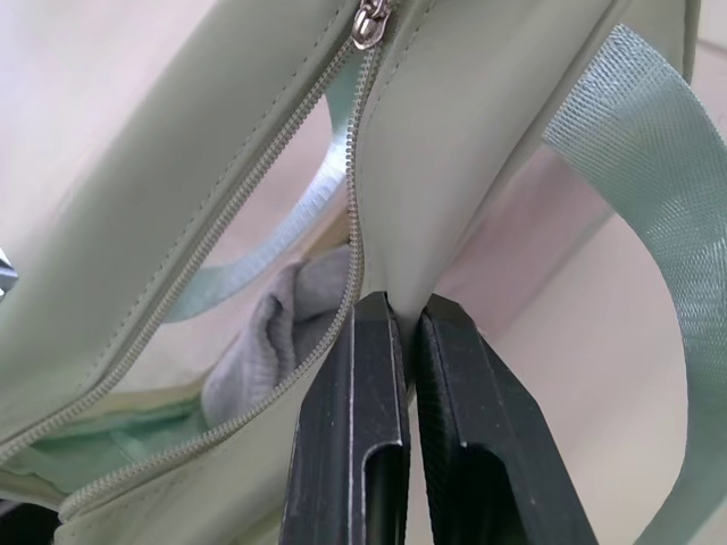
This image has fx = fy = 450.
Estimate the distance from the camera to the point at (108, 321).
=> 0.105 metres
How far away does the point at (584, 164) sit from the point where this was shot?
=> 0.111 metres
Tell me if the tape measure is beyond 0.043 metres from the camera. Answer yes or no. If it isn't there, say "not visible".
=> not visible
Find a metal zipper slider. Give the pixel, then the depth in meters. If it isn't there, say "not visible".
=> (370, 19), 0.083 metres
